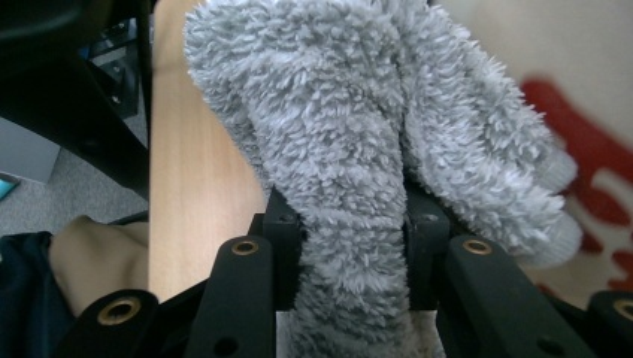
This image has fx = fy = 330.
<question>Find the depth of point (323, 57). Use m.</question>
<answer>About 0.078 metres.</answer>
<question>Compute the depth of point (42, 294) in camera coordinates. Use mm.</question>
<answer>About 218 millimetres.</answer>
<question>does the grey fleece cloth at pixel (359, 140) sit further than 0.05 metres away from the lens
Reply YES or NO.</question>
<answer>YES.</answer>
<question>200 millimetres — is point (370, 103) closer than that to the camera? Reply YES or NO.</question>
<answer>YES.</answer>
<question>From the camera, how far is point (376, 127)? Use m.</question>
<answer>About 0.080 metres.</answer>
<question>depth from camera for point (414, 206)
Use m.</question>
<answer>About 0.083 metres.</answer>
